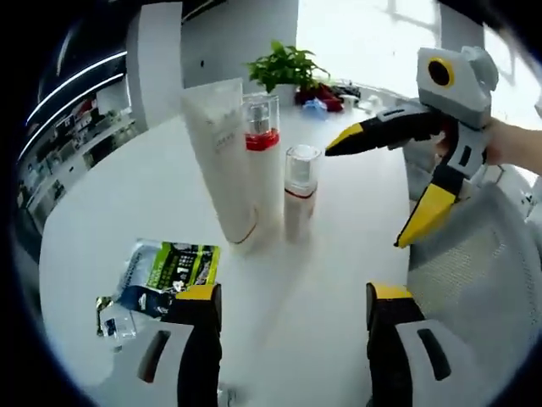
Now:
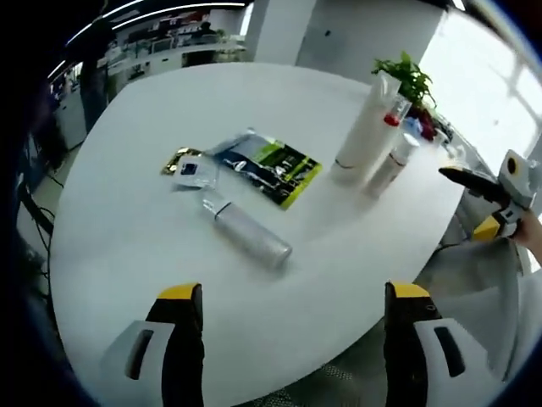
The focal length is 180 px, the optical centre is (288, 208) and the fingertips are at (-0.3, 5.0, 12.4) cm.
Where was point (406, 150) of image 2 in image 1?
[302, 172]
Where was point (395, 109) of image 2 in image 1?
[260, 121]
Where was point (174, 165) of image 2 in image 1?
[100, 325]
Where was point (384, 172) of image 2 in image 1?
[294, 215]
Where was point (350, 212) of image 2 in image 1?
[282, 279]
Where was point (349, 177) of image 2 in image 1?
[258, 239]
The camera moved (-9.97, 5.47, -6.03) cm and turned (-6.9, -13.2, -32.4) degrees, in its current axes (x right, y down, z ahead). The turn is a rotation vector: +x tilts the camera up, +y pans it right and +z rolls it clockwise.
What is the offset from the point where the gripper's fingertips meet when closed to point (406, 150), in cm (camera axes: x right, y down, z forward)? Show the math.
In image 1: (302, 172)
Lens distortion: too large to triangulate
Estimated depth ≈ 20.5 cm
Right of the camera ≈ 16.7 cm
Down from the camera ≈ -8.3 cm
From the fingertips = (right, down, depth) − fingertips = (16.7, -8.3, 20.5) − (-0.3, 5.0, 12.4) = (17.0, -13.3, 8.1) cm
Between the fingers? no
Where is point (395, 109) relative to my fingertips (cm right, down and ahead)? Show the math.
In image 1: (260, 121)
Lens distortion: too large to triangulate
Estimated depth ≈ 20.0 cm
Right of the camera ≈ 15.9 cm
Down from the camera ≈ -14.6 cm
From the fingertips = (right, down, depth) − fingertips = (15.9, -14.6, 20.0) − (-0.3, 5.0, 12.4) = (16.2, -19.6, 7.6) cm
Between the fingers? no
